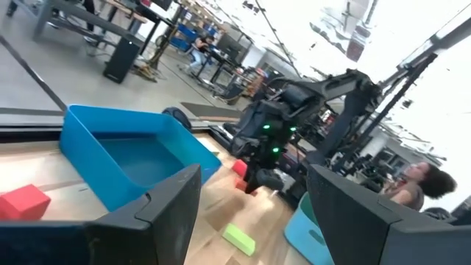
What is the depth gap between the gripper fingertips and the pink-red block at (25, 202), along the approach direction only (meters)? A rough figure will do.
0.10 meters ahead.
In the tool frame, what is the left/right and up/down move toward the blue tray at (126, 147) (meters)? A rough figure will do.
In the gripper's own frame, pointing the fingers straight at the blue tray at (126, 147) calls for a shift of 0.23 meters left and 0.13 meters down.
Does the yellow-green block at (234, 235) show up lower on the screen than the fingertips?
Yes.
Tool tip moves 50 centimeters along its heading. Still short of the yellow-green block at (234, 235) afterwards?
No.
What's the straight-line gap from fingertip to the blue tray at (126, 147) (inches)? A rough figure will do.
approx 17 inches
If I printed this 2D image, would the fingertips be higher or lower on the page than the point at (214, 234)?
In the 2D image, the fingertips appear higher than the point at (214, 234).
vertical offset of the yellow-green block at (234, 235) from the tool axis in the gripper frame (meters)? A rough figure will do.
In the tool frame, the vertical correction needed to align with the yellow-green block at (234, 235) is 0.26 meters down.
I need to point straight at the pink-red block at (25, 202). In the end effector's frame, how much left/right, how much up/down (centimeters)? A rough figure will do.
The alignment correction needed for the pink-red block at (25, 202) in the end effector's frame is 22 centimeters left and 9 centimeters down.
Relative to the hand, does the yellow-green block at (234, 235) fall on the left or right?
Left, judging by the image.
